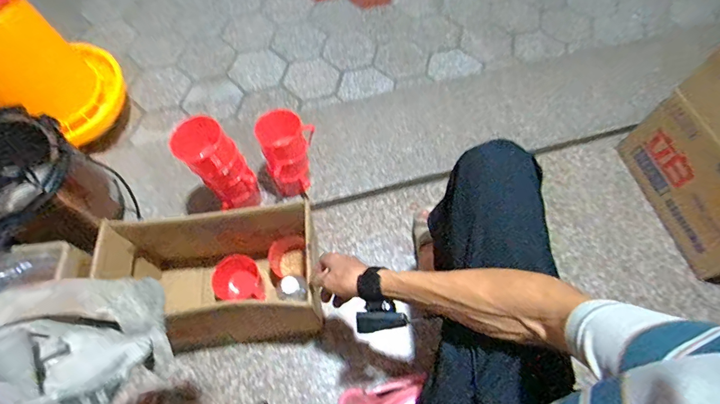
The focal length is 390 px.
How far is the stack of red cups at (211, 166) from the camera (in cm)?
83.5
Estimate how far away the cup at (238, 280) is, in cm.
88.0
